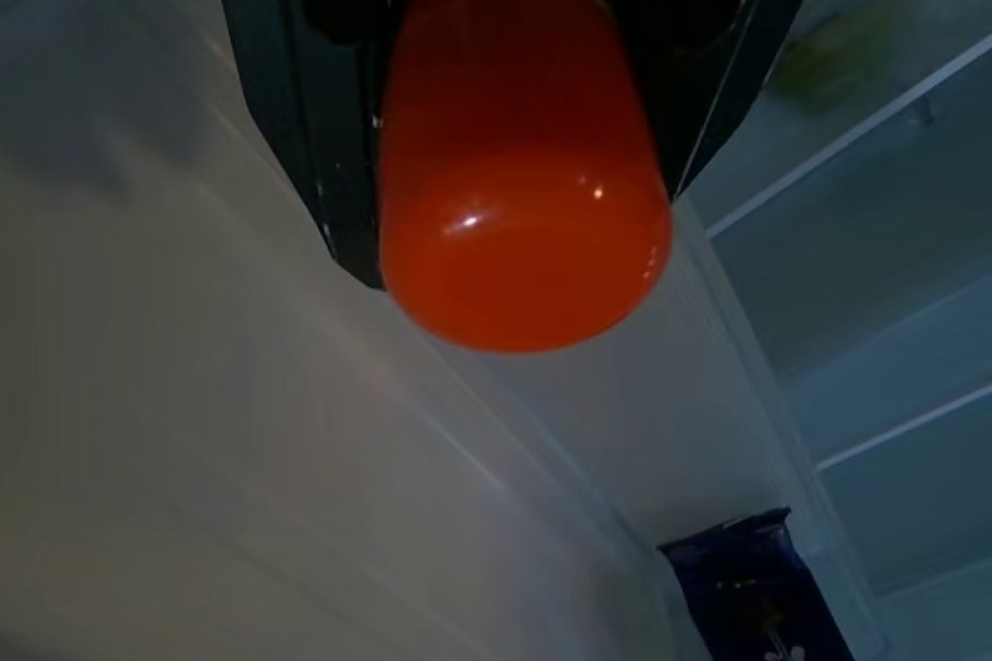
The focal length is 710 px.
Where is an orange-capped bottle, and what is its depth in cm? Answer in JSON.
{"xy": [521, 164], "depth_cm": 6.2}
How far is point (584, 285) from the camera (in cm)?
6.9
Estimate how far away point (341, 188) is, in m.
0.08
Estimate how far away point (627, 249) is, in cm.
6.5
